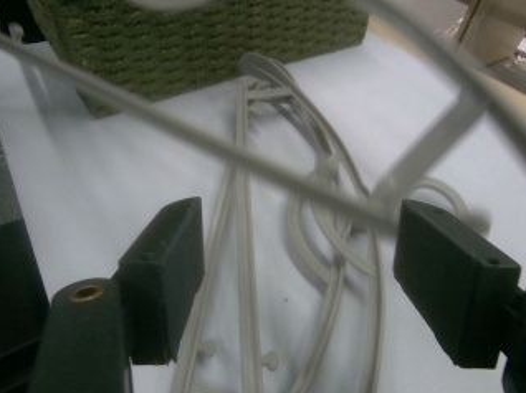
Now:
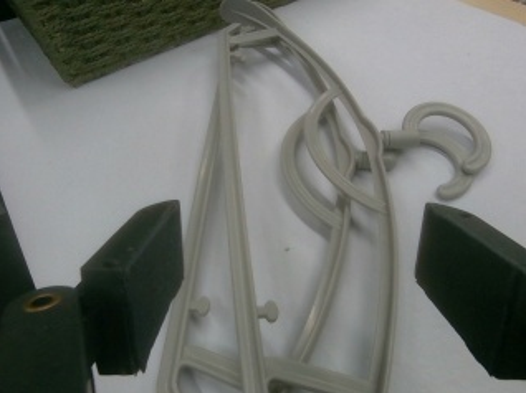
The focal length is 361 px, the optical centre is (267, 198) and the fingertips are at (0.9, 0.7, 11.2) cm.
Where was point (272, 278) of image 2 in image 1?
[271, 326]
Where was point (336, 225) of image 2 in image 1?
[331, 282]
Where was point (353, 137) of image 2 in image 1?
[351, 201]
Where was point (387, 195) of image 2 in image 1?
[379, 260]
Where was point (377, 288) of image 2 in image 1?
[364, 344]
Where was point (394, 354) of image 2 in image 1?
out of view
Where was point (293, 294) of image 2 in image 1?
[289, 344]
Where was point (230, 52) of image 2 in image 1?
[247, 105]
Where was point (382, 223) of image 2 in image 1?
[372, 286]
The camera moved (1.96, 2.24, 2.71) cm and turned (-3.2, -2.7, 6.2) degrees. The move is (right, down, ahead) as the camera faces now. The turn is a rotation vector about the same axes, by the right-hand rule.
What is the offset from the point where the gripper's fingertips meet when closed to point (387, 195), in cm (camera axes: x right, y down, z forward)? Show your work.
In image 1: (379, 260)
Lens distortion: small
Corrected for the turn = (379, 260) rotated by (3.2, 2.7, -6.2) degrees = (402, 227)
Shift in y = 227 - 195 = 32 px
Pixels from centre = 227 - 198 = 29 px
Depth = (focal length * move down - pixels from centre * move ahead) / shift = (361 * 2.24 - 29 * 2.71) / 32 = (808.64 - 78.59) / 32 = 730.05 / 32 = 22.8 cm
Right of the camera = (x - centre x) * depth / focal length = (387 - 267) * 22.8 / 361 = 7.6 cm
Down from the camera = (y - centre y) * depth / focal length = (195 - 198) * 22.8 / 361 = -0.2 cm
From the fingertips = (right, down, depth) - fingertips = (7.6, -0.2, 22.8) - (0.9, 0.7, 11.2) = (6.7, -0.9, 11.6) cm
Would the fingertips close on that exact spot? no
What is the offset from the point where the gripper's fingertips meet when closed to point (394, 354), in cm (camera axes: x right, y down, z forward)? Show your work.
In image 1: out of view, so can't triangulate
Depth: about 18.1 cm
Right of the camera = (x - centre x) * depth / focal length = (394 - 267) * 18.1 / 361 = 6.4 cm
Down from the camera = (y - centre y) * depth / focal length = (354 - 198) * 18.1 / 361 = 7.8 cm
From the fingertips = (right, down, depth) - fingertips = (6.4, 7.8, 18.1) - (0.9, 0.7, 11.2) = (5.5, 7.1, 6.9) cm
Would the fingertips close on that exact spot? no
